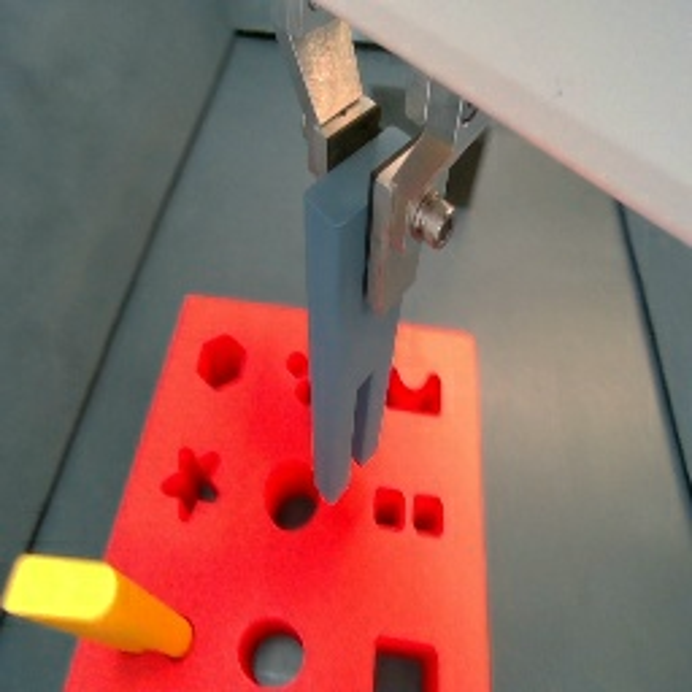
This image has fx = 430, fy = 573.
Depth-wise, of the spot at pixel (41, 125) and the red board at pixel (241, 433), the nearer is the red board at pixel (241, 433).
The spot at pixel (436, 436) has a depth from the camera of 0.292 m.
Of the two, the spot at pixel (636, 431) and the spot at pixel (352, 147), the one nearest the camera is the spot at pixel (352, 147).
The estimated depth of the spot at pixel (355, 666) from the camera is 0.233 m.
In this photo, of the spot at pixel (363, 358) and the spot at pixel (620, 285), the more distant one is the spot at pixel (620, 285).
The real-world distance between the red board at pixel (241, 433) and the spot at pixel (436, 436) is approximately 0.134 m.
